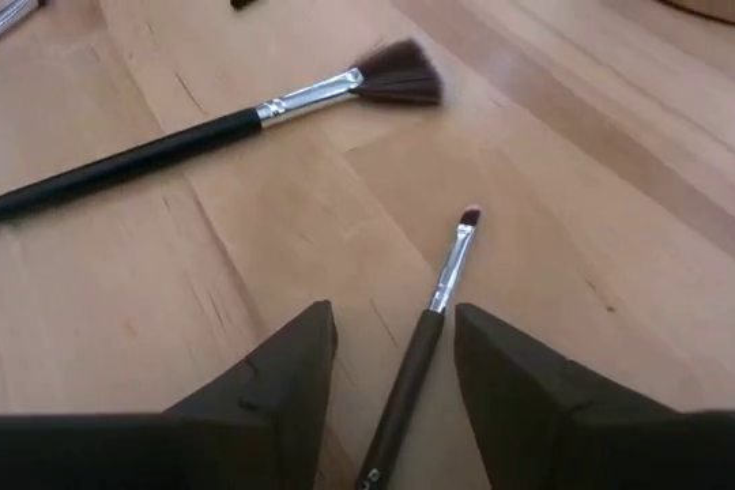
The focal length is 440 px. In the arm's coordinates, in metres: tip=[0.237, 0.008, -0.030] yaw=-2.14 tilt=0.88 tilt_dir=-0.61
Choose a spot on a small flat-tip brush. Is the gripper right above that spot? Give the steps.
Small flat-tip brush: at (428, 320)
Spot straight below the gripper: (395, 323)
Gap right in the image ≈ 0.006 m
Gap up in the image ≈ -0.001 m
Image right, in the arm's axes = (cos(yaw), sin(yaw)) = (cos(-2.14), sin(-2.14)) = (-0.539, -0.842)
Image up, in the arm's axes = (-sin(yaw), cos(yaw)) = (0.842, -0.539)
Move = gap right × image right + gap up × image up = 0.006 × (-0.539, -0.842) + (-0.001) × (0.842, -0.539) = (-0.004, -0.005) m
Goal = tip + move = (0.237, 0.008) + (-0.004, -0.005) = (0.233, 0.003) m
Length of the move = √((-0.004)² + (-0.005)²) = 0.006 m
Lined up (within 0.02 m)? 0.006 < 0.02, so yes
